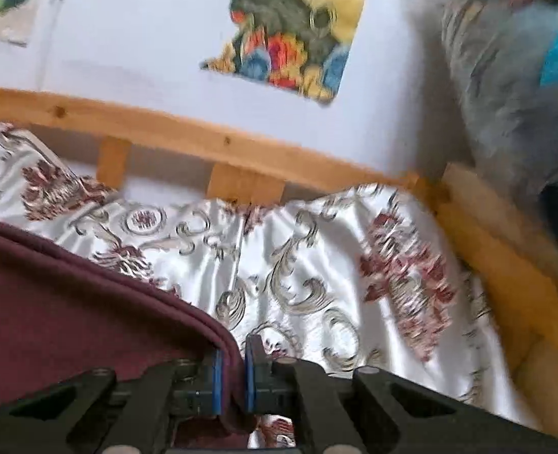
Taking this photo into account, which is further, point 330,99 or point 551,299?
point 330,99

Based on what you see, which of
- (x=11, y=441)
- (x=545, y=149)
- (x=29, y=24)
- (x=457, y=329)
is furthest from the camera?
(x=29, y=24)

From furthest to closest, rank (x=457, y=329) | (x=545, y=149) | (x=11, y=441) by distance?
(x=457, y=329) > (x=545, y=149) > (x=11, y=441)

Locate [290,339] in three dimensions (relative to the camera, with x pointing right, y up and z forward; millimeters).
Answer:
(13, -111, 362)

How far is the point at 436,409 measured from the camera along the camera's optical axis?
0.238 ft

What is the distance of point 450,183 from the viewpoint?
61.5 centimetres

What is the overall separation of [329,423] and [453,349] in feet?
1.237

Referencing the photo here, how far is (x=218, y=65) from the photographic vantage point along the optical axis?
0.597 metres

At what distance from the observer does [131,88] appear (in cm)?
59.2

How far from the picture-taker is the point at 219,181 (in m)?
0.592

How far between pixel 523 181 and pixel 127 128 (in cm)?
55.4

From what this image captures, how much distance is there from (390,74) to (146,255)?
514mm

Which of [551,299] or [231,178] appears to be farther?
[231,178]

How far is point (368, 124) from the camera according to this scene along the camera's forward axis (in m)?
0.652

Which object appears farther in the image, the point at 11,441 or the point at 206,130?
the point at 206,130

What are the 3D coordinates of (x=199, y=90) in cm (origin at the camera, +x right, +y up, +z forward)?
(-13.0, 23.6, 60.6)

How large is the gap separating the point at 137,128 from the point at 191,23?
211 mm

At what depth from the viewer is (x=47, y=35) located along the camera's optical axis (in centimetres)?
53.6

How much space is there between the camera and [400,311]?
386mm

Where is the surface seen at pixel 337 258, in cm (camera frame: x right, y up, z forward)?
(6.8, -3.5, 43.5)

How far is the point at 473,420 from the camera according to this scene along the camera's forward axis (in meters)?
0.063

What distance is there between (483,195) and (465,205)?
42 mm

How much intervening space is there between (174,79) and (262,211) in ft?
0.933
